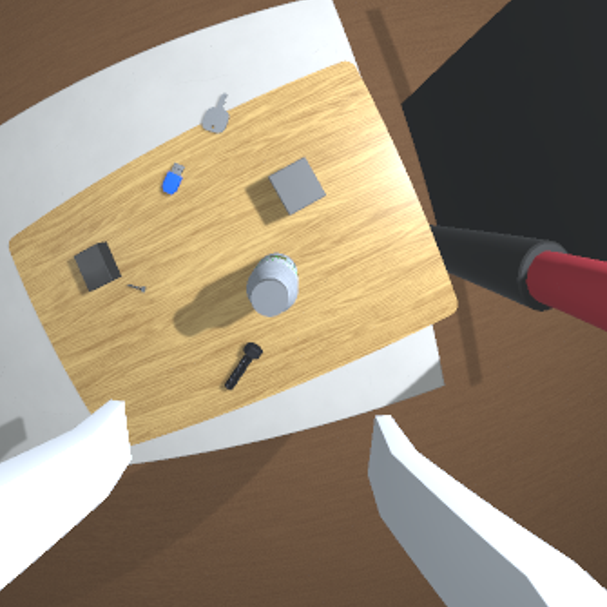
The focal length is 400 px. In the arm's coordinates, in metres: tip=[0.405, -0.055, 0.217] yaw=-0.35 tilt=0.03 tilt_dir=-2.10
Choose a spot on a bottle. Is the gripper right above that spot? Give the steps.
Bottle: at (272, 290)
Going straight down, the gripper lands at: (278, 284)
Offset right in the image ≈ -0.005 m
Offset up in the image ≈ -0.005 m
Image right, in the arm's axes = (cos(yaw), sin(yaw)) = (cos(-0.35), sin(-0.35)) = (0.939, -0.343)
Image up, in the arm's axes = (-sin(yaw), cos(yaw)) = (0.343, 0.939)
Move = offset right · image right + offset up · image up = -0.005 · (0.939, -0.343) + (-0.005) · (0.343, 0.939) = (-0.006, -0.003) m
New position = tip + move = (0.405, -0.055) + (-0.006, -0.003) = (0.399, -0.058) m
Length of the move = √((-0.006)² + (-0.003)²) = 0.007 m
Lined up (within 0.02 m)? 0.007 < 0.02, so yes
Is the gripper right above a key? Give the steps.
Key: at (216, 116)
Going straight down, the gripper lands at: (278, 284)
Offset right in the image ≈ -0.081 m
Offset up in the image ≈ 0.164 m
Image right, in the arm's axes = (cos(yaw), sin(yaw)) = (cos(-0.35), sin(-0.35)) = (0.939, -0.343)
Image up, in the arm's axes = (-sin(yaw), cos(yaw)) = (0.343, 0.939)
Move = offset right · image right + offset up · image up = -0.081 · (0.939, -0.343) + 0.164 · (0.343, 0.939) = (-0.020, 0.182) m
New position = tip + move = (0.405, -0.055) + (-0.020, 0.182) = (0.385, 0.127) m
Length of the move = √((-0.020)² + 0.182²) = 0.183 m
Lined up (within 0.02 m)? 0.183 ≥ 0.02, so no
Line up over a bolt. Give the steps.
Bolt: at (243, 363)
Going straight down, the gripper lands at: (278, 284)
Offset right in the image ≈ -0.043 m
Offset up in the image ≈ -0.116 m
Image right, in the arm's axes = (cos(yaw), sin(yaw)) = (cos(-0.35), sin(-0.35)) = (0.939, -0.343)
Image up, in the arm's axes = (-sin(yaw), cos(yaw)) = (0.343, 0.939)
Move = offset right · image right + offset up · image up = -0.043 · (0.939, -0.343) + (-0.116) · (0.343, 0.939) = (-0.080, -0.094) m
New position = tip + move = (0.405, -0.055) + (-0.080, -0.094) = (0.325, -0.149) m
Length of the move = √((-0.080)² + (-0.094)²) = 0.123 m
Lined up to begin with (within 0.02 m)? 0.123 ≥ 0.02, so no
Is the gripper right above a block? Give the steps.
Block: at (296, 185)
Going straight down, the gripper lands at: (278, 284)
Offset right in the image ≈ 0.012 m
Offset up in the image ≈ 0.085 m
Image right, in the arm's axes = (cos(yaw), sin(yaw)) = (cos(-0.35), sin(-0.35)) = (0.939, -0.343)
Image up, in the arm's axes = (-sin(yaw), cos(yaw)) = (0.343, 0.939)
Move = offset right · image right + offset up · image up = 0.012 · (0.939, -0.343) + 0.085 · (0.343, 0.939) = (0.040, 0.076) m
New position = tip + move = (0.405, -0.055) + (0.040, 0.076) = (0.445, 0.021) m
Length of the move = √(0.040² + 0.076²) = 0.086 m
Lined up (within 0.02 m)? 0.086 ≥ 0.02, so no
